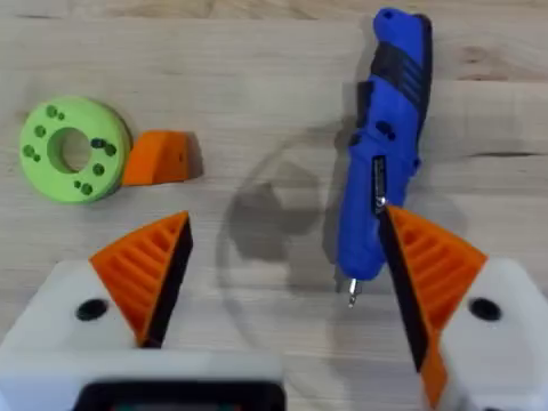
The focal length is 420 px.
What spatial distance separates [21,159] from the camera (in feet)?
1.13

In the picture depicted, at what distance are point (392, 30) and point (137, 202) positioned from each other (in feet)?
0.81

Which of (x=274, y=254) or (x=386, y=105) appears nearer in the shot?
(x=386, y=105)

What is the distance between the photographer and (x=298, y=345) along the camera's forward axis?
36.5cm

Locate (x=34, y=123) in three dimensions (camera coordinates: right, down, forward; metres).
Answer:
(-0.196, -0.067, 0.342)

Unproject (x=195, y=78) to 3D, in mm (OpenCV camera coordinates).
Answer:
(-65, -107, 348)

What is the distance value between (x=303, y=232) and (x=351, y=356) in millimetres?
116

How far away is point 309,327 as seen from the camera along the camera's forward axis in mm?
363

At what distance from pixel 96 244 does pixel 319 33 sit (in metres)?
0.26

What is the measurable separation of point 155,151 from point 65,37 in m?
0.16

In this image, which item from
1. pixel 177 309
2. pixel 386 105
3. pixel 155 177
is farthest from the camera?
pixel 177 309

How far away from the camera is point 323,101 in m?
0.34

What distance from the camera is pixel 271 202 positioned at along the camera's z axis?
354mm

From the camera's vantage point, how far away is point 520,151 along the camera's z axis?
1.104 ft

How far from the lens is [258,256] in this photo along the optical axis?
0.36 m

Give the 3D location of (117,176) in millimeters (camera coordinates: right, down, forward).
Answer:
(-129, -24, 345)

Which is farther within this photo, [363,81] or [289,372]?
[289,372]

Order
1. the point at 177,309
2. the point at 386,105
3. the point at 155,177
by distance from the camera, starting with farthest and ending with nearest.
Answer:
1. the point at 177,309
2. the point at 386,105
3. the point at 155,177

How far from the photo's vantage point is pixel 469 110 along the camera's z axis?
1.103 feet

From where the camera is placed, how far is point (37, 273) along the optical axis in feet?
1.23

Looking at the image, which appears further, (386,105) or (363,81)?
(363,81)

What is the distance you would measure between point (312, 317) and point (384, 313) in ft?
0.20

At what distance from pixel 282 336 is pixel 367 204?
5.61 inches
